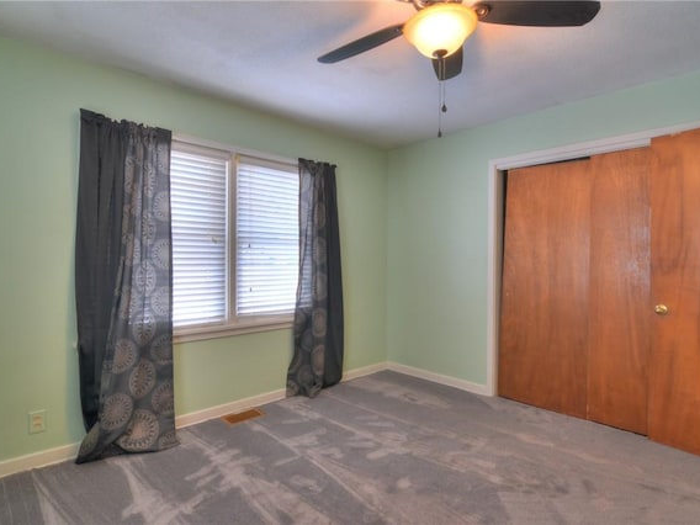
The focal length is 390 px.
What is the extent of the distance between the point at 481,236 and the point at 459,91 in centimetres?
132

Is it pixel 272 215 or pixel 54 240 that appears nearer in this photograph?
pixel 54 240

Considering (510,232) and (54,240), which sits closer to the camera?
(54,240)

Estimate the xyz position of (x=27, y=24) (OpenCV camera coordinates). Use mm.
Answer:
(-1722, -1274, 2061)

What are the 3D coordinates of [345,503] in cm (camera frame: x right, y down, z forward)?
(-2, 122, 200)

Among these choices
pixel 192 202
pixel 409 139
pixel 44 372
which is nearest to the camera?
pixel 44 372

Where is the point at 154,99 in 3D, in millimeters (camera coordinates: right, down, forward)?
(-1367, -1142, 2724)

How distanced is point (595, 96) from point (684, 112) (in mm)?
564

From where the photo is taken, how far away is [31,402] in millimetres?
2247

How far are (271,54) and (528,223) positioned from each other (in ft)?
8.07

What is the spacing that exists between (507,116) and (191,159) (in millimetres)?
2633

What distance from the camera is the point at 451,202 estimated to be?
3.90 m

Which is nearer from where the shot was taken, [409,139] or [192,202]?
[192,202]

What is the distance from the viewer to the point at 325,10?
1.97 m

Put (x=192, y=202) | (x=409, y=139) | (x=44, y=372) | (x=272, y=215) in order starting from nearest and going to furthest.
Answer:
(x=44, y=372) → (x=192, y=202) → (x=272, y=215) → (x=409, y=139)

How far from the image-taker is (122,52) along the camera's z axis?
234cm

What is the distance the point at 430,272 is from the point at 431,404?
131 centimetres

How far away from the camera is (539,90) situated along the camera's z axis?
2.92 metres

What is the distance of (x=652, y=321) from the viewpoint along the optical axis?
8.91 feet

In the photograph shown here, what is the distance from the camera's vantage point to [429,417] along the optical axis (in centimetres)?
311

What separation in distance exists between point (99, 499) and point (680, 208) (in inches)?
149

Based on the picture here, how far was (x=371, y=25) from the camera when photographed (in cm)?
210

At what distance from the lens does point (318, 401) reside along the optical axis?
11.3ft
